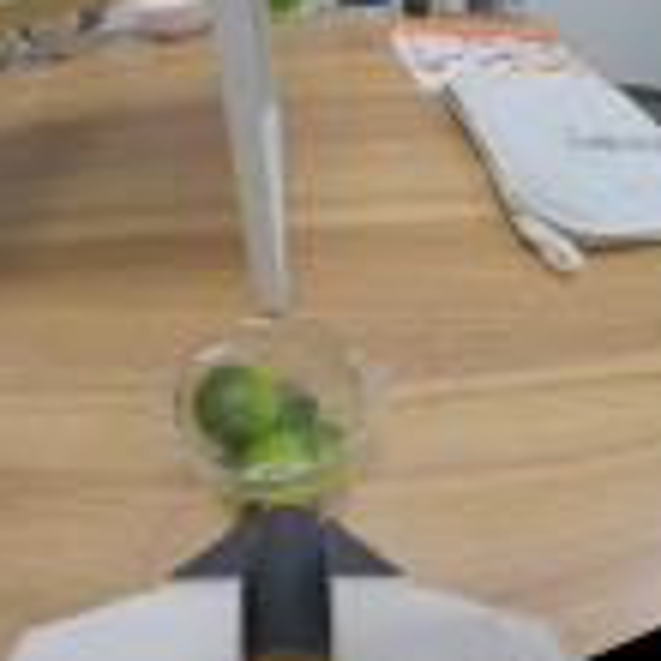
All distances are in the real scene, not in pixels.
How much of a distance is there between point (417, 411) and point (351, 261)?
0.091m

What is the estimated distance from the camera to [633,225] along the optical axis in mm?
256

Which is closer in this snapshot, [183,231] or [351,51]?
[183,231]

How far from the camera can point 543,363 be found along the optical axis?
22.3 centimetres

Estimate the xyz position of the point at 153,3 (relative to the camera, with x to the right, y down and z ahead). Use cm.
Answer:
(-19.8, -37.6, 49.5)

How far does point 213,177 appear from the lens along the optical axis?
0.315m

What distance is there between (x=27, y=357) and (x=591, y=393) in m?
0.262

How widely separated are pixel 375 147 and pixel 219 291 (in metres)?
0.157

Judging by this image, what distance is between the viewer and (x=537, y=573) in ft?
0.538

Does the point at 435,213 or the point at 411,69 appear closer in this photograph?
the point at 435,213

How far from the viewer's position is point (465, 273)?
0.259 m

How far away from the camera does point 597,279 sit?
0.256 m

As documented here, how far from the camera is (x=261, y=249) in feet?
0.678

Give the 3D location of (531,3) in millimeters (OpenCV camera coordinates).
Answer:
(867, -1290, 1716)

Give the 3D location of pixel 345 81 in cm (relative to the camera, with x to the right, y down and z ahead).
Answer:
(1.6, -20.8, 40.6)

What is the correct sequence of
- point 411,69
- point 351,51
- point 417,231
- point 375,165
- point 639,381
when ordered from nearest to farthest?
point 639,381 < point 417,231 < point 375,165 < point 411,69 < point 351,51

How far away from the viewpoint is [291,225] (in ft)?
0.927

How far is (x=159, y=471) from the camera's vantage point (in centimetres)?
19.1

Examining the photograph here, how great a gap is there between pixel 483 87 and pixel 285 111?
15.3cm

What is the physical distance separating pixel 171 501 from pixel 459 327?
144 millimetres

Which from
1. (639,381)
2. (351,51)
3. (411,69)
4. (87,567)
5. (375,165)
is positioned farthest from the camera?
(351,51)

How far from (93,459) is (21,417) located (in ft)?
0.146

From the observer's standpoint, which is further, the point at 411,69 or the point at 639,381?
the point at 411,69
